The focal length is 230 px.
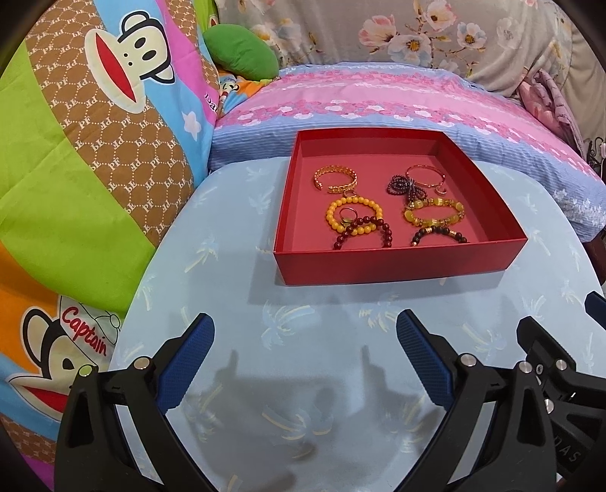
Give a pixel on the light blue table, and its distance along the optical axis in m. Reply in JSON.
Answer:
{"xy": [303, 322], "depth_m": 0.187}

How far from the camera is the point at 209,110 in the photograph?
0.41m

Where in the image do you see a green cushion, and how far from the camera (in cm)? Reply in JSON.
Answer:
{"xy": [238, 52], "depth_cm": 57.3}

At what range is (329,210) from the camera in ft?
0.85

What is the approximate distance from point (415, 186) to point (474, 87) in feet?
3.39

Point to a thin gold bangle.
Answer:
(425, 174)

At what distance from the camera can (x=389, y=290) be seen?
19.3cm

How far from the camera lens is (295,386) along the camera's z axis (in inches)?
6.00

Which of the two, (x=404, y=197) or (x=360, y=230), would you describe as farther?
(x=404, y=197)

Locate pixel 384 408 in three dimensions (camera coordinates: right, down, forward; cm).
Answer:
(5.9, 11.8, 13.1)

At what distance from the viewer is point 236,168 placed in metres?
0.37

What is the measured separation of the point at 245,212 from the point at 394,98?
0.48m

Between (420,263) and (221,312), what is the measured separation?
0.593ft

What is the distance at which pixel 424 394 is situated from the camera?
13.1cm

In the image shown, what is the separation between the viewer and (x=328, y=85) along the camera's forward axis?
1.923 feet

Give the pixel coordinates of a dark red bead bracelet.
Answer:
(387, 234)

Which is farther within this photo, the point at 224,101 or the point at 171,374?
the point at 224,101

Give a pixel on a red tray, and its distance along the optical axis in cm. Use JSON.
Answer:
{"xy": [398, 265], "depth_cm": 17.7}

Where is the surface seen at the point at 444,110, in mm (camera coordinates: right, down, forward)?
(338, -323, 411)

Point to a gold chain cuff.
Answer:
(335, 179)

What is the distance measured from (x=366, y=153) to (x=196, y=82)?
377mm

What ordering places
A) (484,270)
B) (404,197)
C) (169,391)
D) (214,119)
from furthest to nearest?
1. (214,119)
2. (404,197)
3. (484,270)
4. (169,391)

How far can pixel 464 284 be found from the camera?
0.18 m
